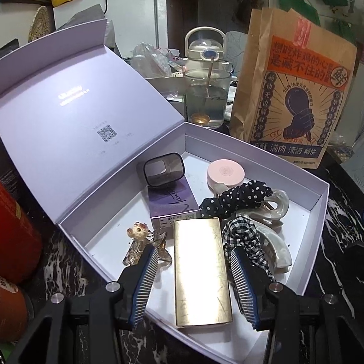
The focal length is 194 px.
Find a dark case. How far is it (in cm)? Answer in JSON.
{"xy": [161, 171], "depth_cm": 20.0}
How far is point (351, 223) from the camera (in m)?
0.23
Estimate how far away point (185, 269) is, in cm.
15.3
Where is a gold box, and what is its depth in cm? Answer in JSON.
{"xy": [202, 270], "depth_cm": 15.2}
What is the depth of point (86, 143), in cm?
19.2
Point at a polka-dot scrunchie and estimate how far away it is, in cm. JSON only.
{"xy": [235, 196], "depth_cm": 19.0}
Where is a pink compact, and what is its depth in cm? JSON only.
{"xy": [225, 171], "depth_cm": 25.1}
